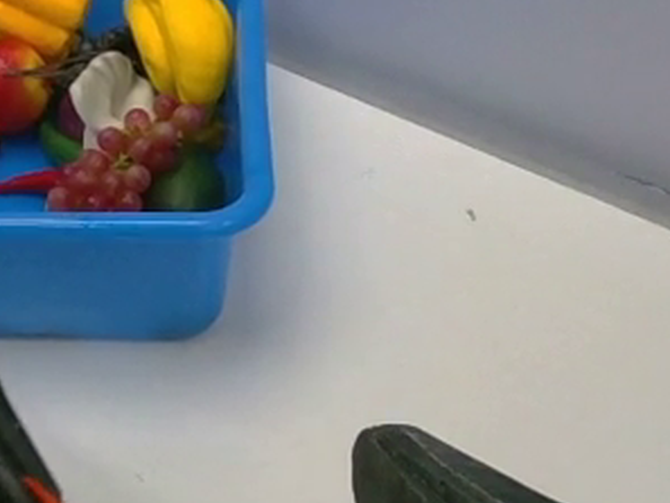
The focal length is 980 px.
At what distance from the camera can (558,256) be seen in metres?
0.72

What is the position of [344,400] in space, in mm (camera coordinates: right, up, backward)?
(3, -91, -610)

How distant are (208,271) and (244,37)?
0.18 meters

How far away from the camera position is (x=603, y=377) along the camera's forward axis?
64.4cm

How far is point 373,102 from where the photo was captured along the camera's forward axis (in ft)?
2.83

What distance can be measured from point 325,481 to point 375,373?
0.294 feet

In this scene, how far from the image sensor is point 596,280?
709 millimetres

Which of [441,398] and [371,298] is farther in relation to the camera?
[371,298]

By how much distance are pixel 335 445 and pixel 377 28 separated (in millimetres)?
417

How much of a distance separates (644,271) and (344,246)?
196 millimetres

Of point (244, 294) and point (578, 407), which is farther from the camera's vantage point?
point (244, 294)

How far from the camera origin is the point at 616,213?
76.2 centimetres

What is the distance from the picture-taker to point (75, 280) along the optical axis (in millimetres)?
571

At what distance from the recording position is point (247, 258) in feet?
2.29

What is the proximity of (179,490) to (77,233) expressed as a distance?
15.8 cm

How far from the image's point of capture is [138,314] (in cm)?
60.3

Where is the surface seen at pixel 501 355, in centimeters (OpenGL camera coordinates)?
(10.0, -6.6, -65.1)

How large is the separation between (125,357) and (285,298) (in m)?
0.12

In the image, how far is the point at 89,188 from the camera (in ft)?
2.11

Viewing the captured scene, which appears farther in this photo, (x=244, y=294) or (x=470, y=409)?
(x=244, y=294)

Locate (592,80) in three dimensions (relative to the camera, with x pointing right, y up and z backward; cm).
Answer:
(17.9, 12.4, -78.7)
